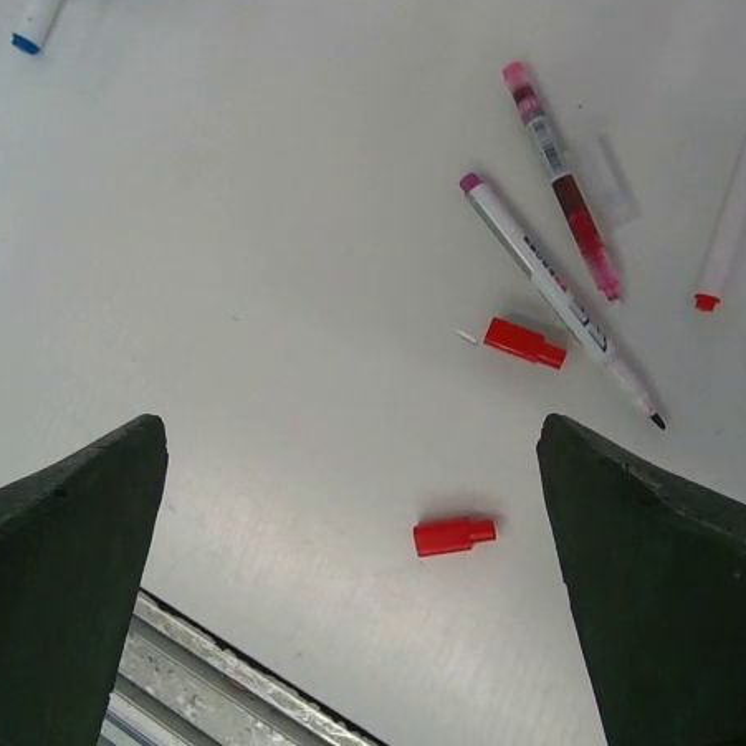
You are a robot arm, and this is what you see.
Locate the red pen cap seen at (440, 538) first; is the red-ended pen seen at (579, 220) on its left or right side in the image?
right
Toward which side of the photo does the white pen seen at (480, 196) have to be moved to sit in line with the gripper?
left
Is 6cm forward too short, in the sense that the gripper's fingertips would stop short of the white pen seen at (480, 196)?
yes
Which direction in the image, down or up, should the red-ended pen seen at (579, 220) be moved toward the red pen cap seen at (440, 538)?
down
